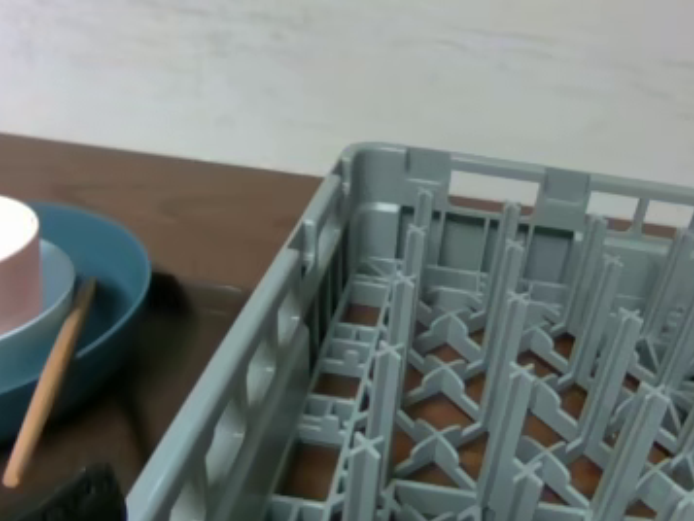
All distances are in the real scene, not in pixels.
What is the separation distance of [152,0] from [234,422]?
1.537 ft

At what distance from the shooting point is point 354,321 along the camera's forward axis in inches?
16.21

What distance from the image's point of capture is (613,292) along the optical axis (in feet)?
1.09

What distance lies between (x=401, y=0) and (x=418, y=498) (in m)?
0.42

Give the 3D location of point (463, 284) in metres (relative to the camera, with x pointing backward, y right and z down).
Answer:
(-0.444, 0.084, 0.017)

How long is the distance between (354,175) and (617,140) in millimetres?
281

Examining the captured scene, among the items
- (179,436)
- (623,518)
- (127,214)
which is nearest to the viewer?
(179,436)

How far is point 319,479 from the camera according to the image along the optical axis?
300 millimetres

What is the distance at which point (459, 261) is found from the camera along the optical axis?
0.45 metres

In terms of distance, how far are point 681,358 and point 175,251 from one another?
0.35 m

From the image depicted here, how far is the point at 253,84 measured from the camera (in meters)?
0.60

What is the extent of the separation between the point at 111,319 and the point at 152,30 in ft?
1.05

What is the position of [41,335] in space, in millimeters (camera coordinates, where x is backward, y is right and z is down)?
(-315, -143, 36)

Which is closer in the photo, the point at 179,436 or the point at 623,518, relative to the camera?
the point at 179,436

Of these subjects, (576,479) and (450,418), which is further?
(450,418)

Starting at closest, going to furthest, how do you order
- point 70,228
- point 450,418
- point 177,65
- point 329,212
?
1. point 450,418
2. point 329,212
3. point 70,228
4. point 177,65

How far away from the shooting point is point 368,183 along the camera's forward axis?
1.430 feet

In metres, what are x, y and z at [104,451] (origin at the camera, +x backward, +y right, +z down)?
(-0.313, -0.115, 0.092)

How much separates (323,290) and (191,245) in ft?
0.59

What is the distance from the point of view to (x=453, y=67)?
55.6 centimetres

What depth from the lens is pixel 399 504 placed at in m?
0.27

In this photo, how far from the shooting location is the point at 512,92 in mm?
555
